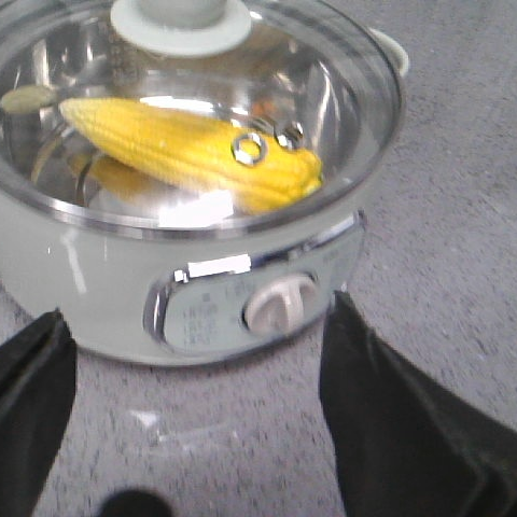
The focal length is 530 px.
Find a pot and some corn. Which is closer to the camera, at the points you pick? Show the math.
Pot: at (190, 275), depth ≈ 22.4 cm
Corn: at (180, 148), depth ≈ 31.6 cm
Depths: 22.4 < 31.6
Closer: pot
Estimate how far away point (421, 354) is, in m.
0.336
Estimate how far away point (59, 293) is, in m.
0.258
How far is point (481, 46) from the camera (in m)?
0.592
